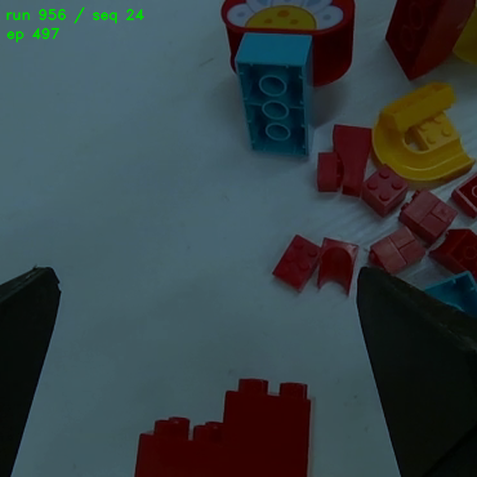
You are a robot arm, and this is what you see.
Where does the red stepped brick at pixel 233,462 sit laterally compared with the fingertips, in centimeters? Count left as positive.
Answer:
-1.0
